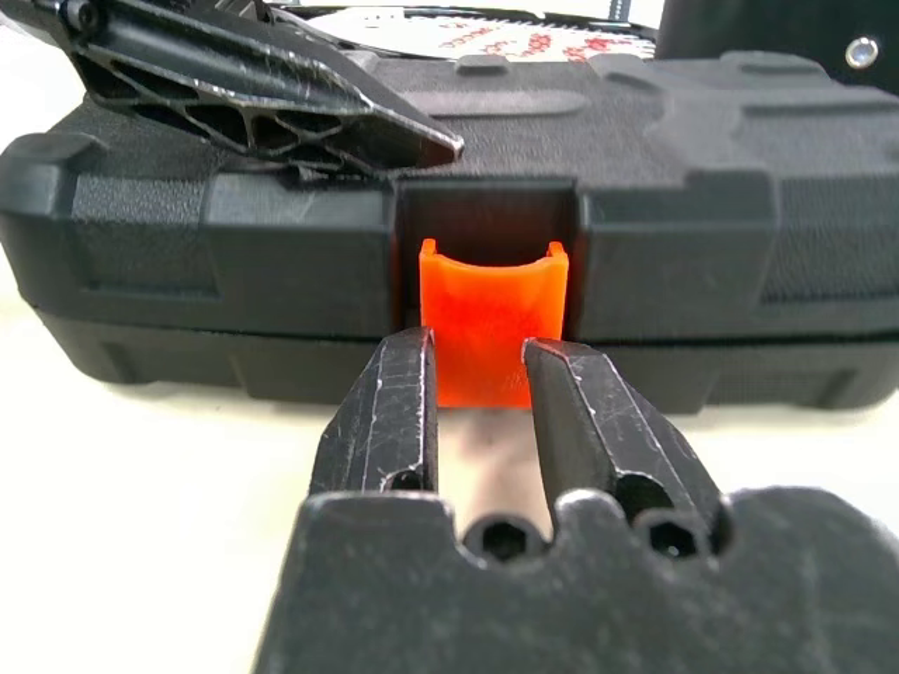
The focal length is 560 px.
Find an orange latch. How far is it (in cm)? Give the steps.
Pixel: (482, 312)
Opposite edges: (422, 322), (561, 325)
Size in the image = √((561 − 422)² + (325 − 322)²) = 139 px
Real size ≈ 2.8 cm
Depth = focal length × real size / size in the image = 560 × 2.8 / 139 = 11.3 cm
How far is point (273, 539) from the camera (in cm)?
11.7
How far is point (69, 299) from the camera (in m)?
0.12
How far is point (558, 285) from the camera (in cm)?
10.6
